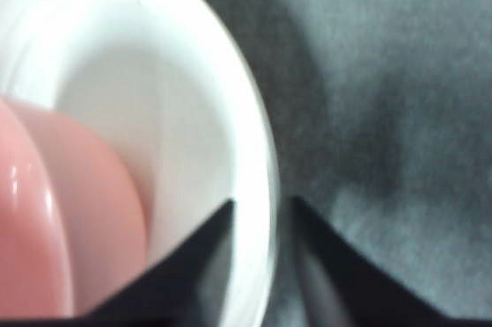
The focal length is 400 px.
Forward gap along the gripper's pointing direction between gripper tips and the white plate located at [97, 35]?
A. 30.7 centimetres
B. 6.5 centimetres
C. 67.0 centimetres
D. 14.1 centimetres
B.

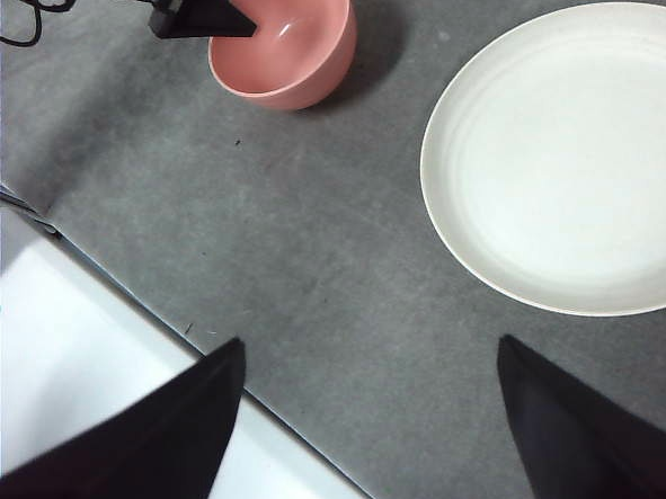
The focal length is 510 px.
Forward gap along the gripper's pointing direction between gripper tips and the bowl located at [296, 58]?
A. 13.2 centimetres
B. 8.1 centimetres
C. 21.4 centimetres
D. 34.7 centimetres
D.

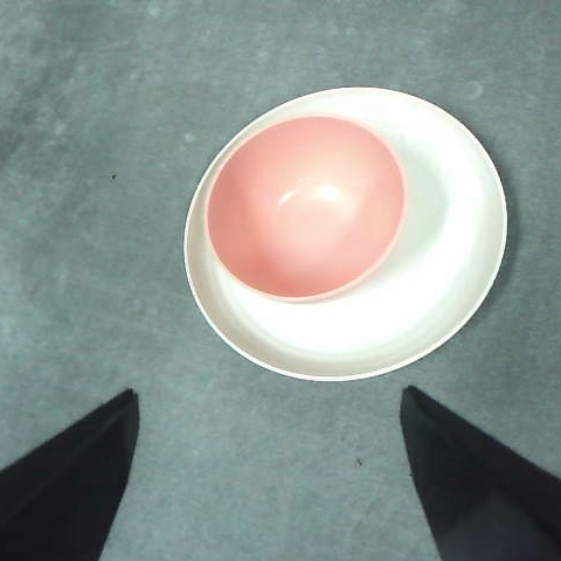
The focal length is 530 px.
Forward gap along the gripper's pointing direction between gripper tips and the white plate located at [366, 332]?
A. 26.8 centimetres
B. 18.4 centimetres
B.

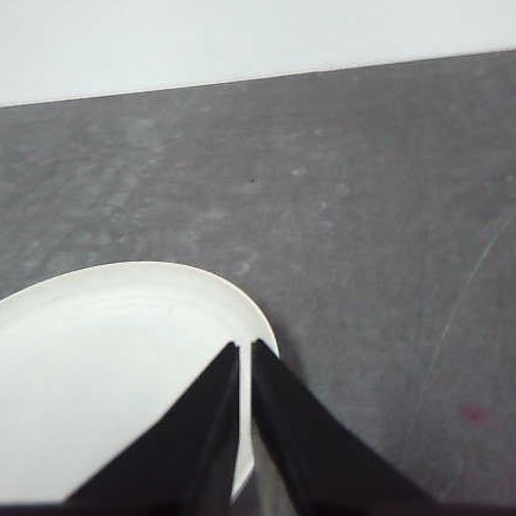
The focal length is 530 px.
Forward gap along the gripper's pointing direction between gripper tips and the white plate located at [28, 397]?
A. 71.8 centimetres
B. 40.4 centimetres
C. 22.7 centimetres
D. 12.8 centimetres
D.

